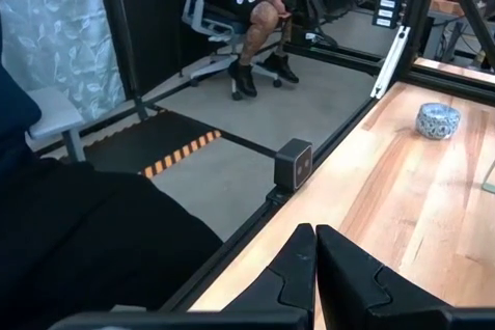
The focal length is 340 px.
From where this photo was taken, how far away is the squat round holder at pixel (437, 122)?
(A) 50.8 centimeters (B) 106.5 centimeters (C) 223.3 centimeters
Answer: A
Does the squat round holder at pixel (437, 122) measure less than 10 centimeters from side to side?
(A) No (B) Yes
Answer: B
